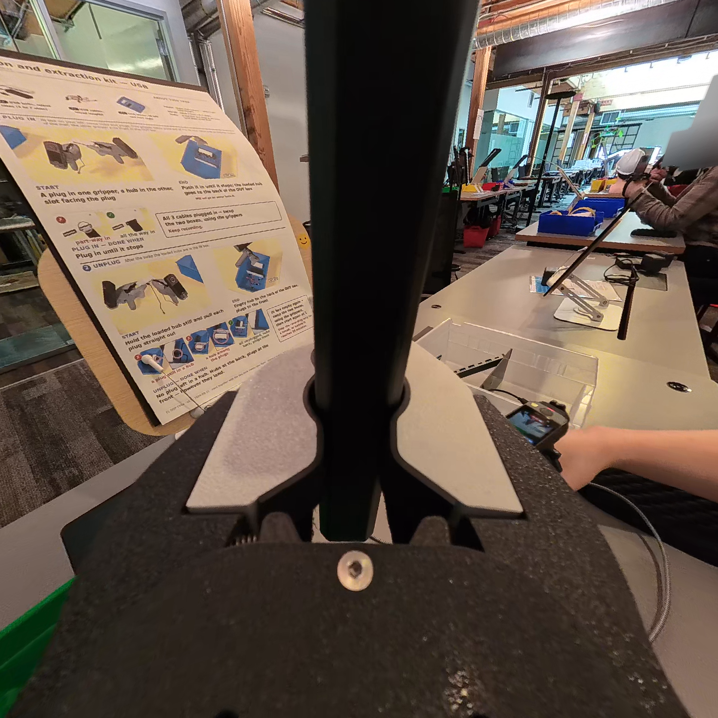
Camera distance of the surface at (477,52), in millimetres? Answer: Approx. 4880 mm
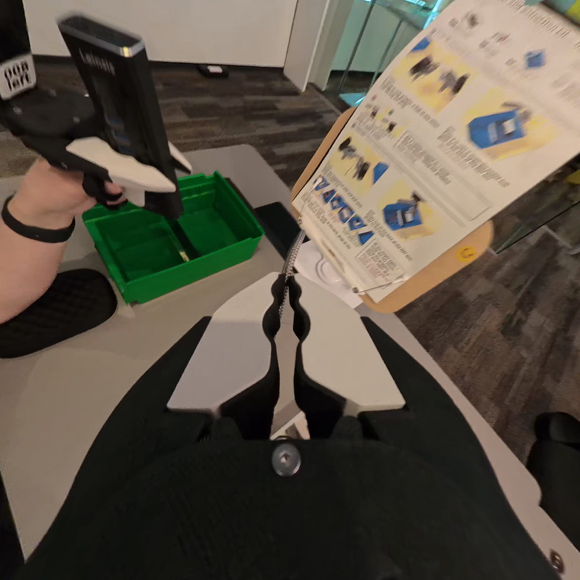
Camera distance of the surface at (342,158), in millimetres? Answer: Approx. 458 mm
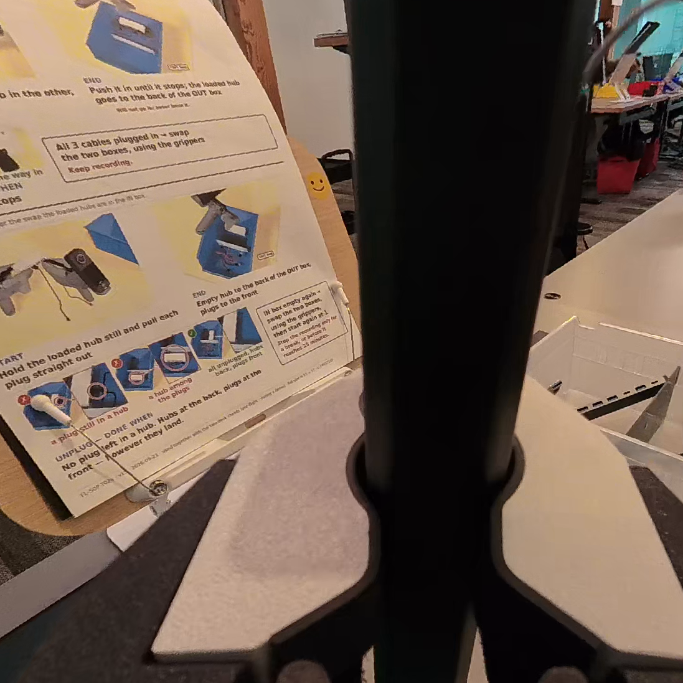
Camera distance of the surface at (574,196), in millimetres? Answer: Approx. 1593 mm
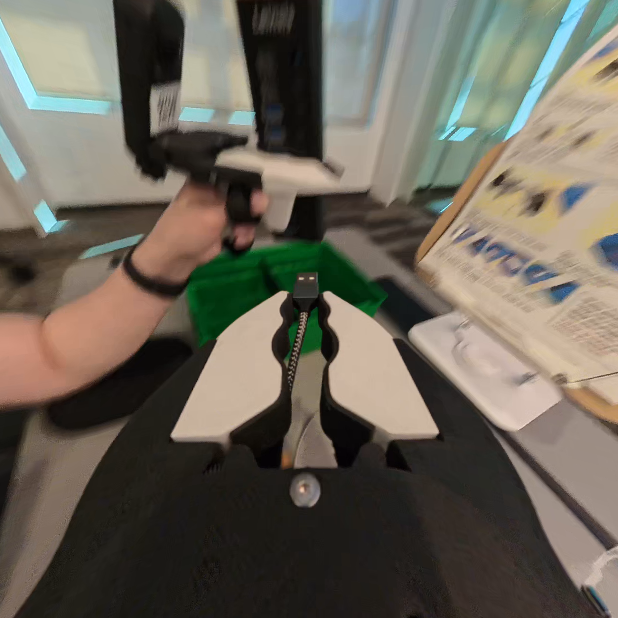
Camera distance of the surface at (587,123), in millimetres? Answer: Approx. 301 mm
